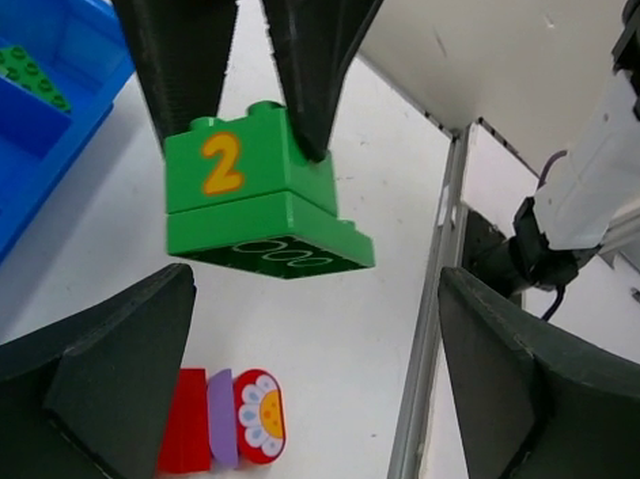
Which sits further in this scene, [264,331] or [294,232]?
[264,331]

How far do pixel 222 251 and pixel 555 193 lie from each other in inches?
17.17

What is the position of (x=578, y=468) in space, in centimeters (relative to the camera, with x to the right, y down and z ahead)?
(3.1, 2.8, 6.4)

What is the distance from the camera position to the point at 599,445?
2.30 inches

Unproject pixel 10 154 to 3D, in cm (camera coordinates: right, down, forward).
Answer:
(-21.8, -6.0, 37.6)

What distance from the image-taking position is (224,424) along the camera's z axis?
13.95 inches

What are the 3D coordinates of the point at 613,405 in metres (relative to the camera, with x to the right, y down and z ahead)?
(0.031, 0.017, 0.056)

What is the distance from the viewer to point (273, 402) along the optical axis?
0.382 meters

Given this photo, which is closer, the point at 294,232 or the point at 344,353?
the point at 294,232

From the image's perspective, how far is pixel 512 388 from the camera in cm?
8.6

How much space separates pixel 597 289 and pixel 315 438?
0.612 meters

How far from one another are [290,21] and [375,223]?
0.480m

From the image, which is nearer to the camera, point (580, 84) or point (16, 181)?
point (16, 181)

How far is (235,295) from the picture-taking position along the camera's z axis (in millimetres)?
441

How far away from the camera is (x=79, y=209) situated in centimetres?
39.4

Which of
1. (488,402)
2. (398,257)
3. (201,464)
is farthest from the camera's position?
(398,257)

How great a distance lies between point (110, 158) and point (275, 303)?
17.9 centimetres

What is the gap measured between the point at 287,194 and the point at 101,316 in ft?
0.145

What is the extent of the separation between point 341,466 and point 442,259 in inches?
10.94

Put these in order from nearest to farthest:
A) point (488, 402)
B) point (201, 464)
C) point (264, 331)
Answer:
1. point (488, 402)
2. point (201, 464)
3. point (264, 331)

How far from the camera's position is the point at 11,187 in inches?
14.42

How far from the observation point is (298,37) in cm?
11.4

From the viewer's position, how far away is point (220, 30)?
0.535 feet
